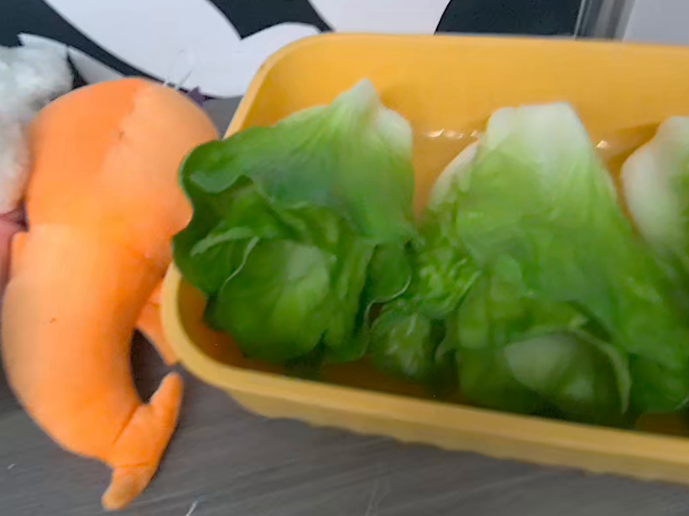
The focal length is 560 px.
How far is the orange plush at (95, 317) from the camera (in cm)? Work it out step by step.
Physical span ≈ 18.9 cm
Edge pixels: (77, 454), (129, 79)
Span in the image = √((129 - 77)² + (454 - 79)²) = 379 px
Depth = focal length · physical span / span in the image = 560 · 18.9 / 379 = 27.9 cm
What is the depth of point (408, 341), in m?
0.26
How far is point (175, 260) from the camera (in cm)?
26.0
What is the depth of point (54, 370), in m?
0.28
